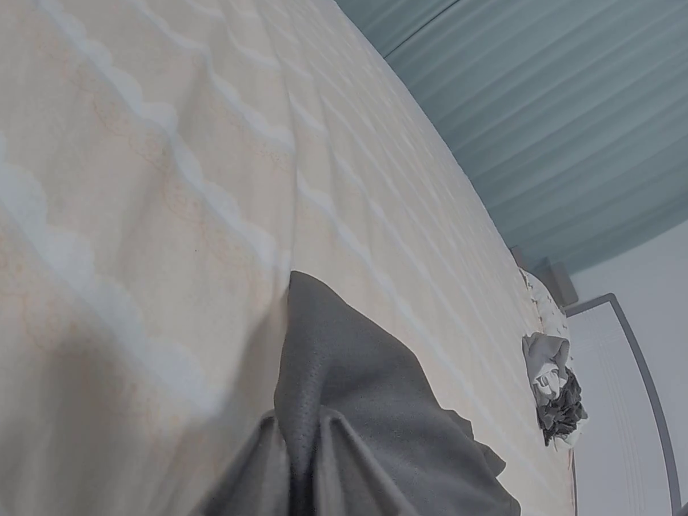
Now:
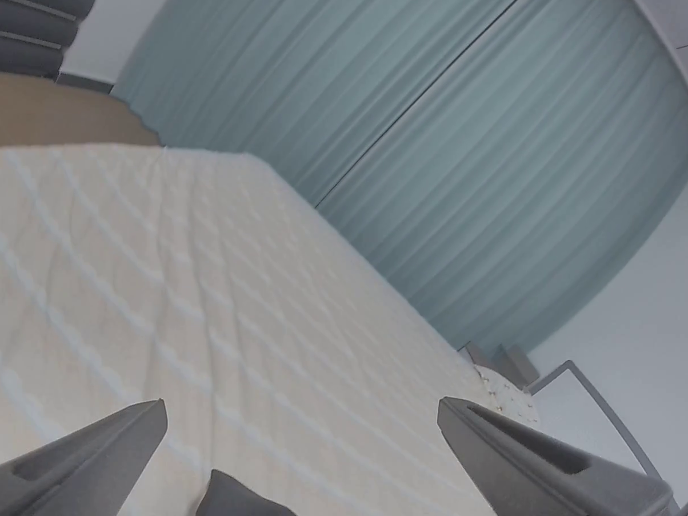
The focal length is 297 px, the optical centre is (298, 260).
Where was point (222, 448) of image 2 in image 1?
[307, 243]
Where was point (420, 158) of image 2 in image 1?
[508, 28]
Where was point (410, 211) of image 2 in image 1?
[486, 85]
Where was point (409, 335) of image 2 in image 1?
[475, 210]
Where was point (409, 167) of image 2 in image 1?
[493, 35]
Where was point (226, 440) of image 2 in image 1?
[312, 234]
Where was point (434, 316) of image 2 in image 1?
[488, 208]
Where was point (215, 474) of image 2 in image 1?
[301, 280]
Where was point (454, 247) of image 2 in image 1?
[526, 137]
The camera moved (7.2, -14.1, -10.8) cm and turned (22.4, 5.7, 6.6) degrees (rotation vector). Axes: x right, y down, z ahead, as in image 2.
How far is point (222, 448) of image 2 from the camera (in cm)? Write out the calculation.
In image 1: (307, 243)
Lens distortion: too large to triangulate
Depth by eye ≈ 28.1 cm
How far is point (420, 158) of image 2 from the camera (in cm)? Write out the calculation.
In image 1: (508, 28)
Lens distortion: too large to triangulate
Depth by eye ≈ 147.5 cm
